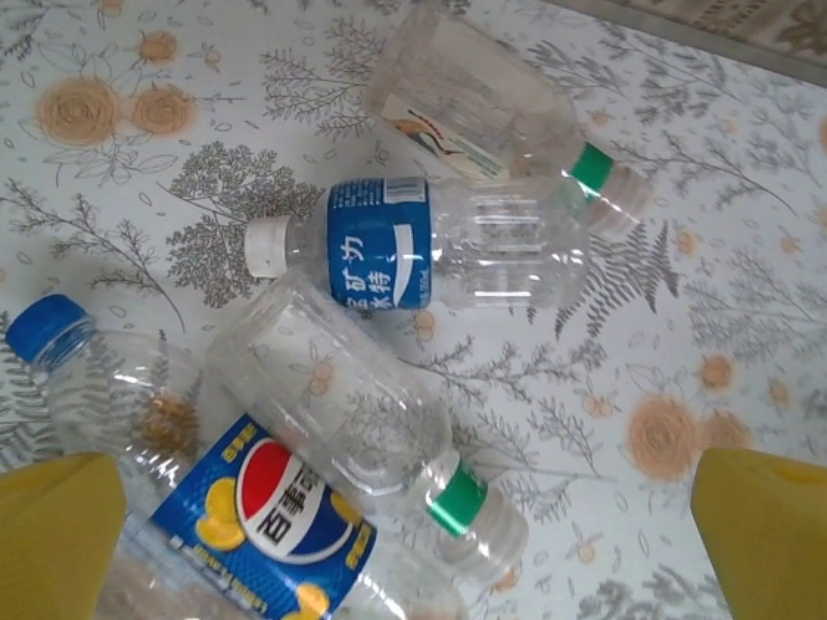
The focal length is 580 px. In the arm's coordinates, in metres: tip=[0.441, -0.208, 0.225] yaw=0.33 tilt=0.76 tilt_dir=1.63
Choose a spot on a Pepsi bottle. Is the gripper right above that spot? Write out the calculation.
Pepsi bottle: pixel (266, 523)
Spot straight below the gripper: (312, 449)
Error right in the image ~ -0.019 m
Error up in the image ~ -0.026 m
Image right, in the arm's axes = (cos(yaw), sin(yaw)) = (cos(0.33), sin(0.33)) = (0.946, 0.324)
Image up, in the arm's axes = (-sin(yaw), cos(yaw)) = (-0.324, 0.946)
Move = error right * image right + error up * image up = -0.019 * (0.946, 0.324) + (-0.026) * (-0.324, 0.946) = (-0.010, -0.031) m
Goal = tip + move = (0.441, -0.208) + (-0.010, -0.031) = (0.431, -0.239) m
Length of the move = sqrt((-0.010)**2 + (-0.031)**2) = 0.033 m
Lined up (within 0.02 m)? 0.033 >= 0.02, so no
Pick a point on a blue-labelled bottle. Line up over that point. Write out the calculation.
Blue-labelled bottle: pixel (413, 265)
Spot straight below the gripper: (312, 449)
Error right in the image ~ 0.042 m
Error up in the image ~ 0.079 m
Image right, in the arm's axes = (cos(yaw), sin(yaw)) = (cos(0.33), sin(0.33)) = (0.946, 0.324)
Image up, in the arm's axes = (-sin(yaw), cos(yaw)) = (-0.324, 0.946)
Move = error right * image right + error up * image up = 0.042 * (0.946, 0.324) + 0.079 * (-0.324, 0.946) = (0.014, 0.088) m
Goal = tip + move = (0.441, -0.208) + (0.014, 0.088) = (0.455, -0.120) m
Length of the move = sqrt(0.014**2 + 0.088**2) = 0.089 m
Lined up before moving (within 0.02 m)? 0.089 >= 0.02, so no
